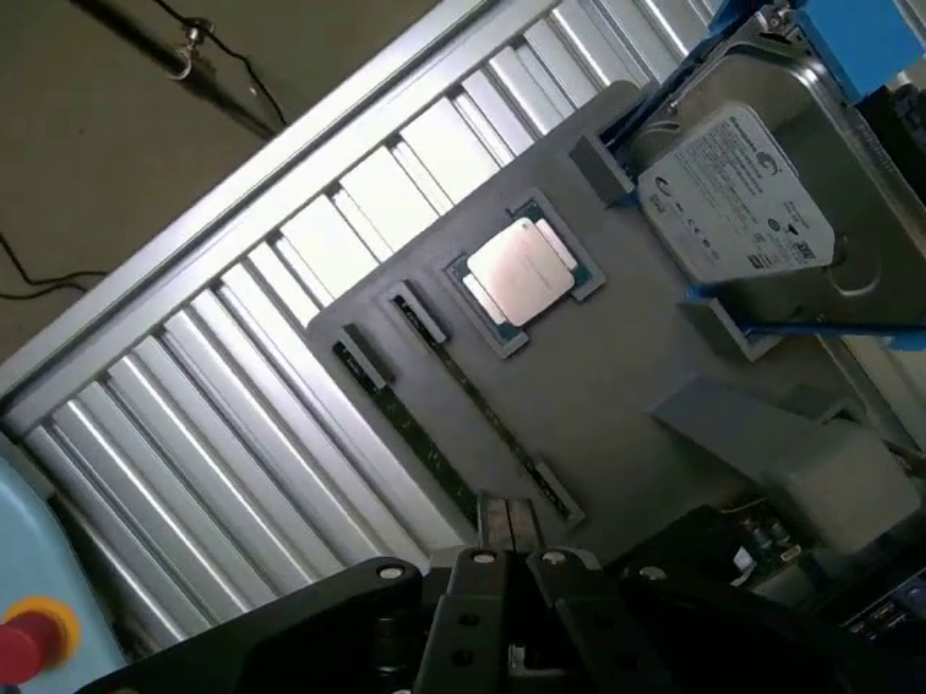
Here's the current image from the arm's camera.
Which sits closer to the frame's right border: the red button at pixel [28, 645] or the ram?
The ram.
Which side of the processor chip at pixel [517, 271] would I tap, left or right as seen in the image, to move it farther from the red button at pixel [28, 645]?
Left.
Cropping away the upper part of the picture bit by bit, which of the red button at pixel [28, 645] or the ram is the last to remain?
The red button.
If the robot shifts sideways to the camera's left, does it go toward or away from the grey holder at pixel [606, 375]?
Away from.
